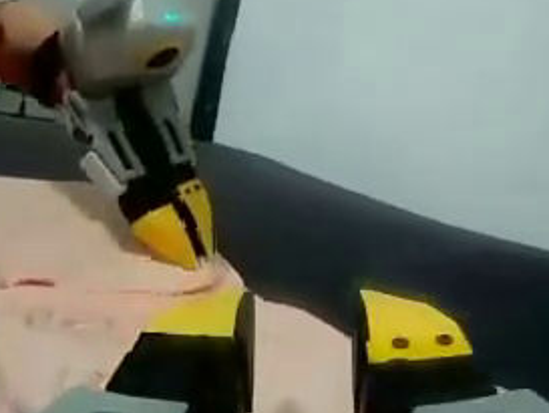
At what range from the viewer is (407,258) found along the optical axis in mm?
425

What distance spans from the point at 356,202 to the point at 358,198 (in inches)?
1.79

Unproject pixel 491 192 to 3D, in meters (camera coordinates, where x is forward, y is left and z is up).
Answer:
(0.590, -0.327, 0.008)

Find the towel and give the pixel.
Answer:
(51, 260)

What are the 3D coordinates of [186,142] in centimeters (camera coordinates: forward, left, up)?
(29.5, 6.3, 4.4)

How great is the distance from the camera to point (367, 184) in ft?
2.525

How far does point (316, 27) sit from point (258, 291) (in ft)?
2.298

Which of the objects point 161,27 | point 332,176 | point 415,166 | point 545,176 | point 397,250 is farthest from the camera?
point 332,176

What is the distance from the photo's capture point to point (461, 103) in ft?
2.017

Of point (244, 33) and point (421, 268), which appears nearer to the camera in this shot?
point (421, 268)

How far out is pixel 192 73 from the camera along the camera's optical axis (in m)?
1.076

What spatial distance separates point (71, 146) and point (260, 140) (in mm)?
485

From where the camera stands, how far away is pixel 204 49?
1.067m

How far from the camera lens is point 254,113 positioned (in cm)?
100.3

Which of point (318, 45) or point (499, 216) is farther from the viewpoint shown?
point (318, 45)

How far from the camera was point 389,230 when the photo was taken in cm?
53.1

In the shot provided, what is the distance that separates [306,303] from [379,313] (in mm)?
194

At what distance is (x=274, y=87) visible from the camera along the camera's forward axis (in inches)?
37.23
